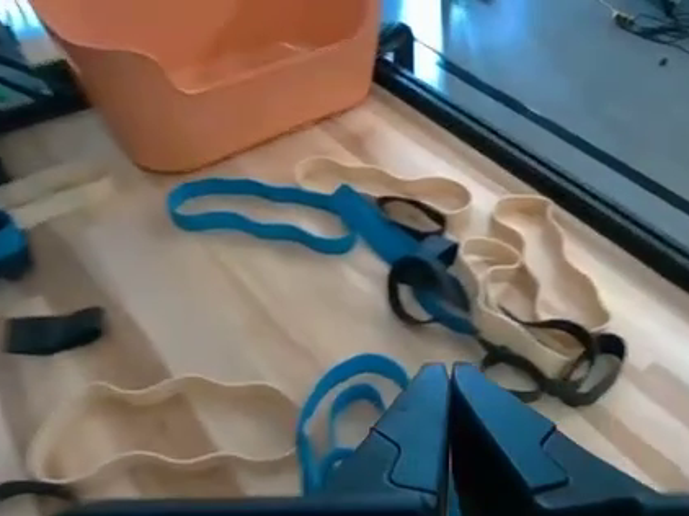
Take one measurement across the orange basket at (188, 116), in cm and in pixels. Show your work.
Physical size ~ 24.4 cm
Edge pixels: (84, 85), (369, 85)
Apparent size = 369 - 84 = 285 px
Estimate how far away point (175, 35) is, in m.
0.53
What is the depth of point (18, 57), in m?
0.52
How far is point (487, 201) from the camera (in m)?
0.44
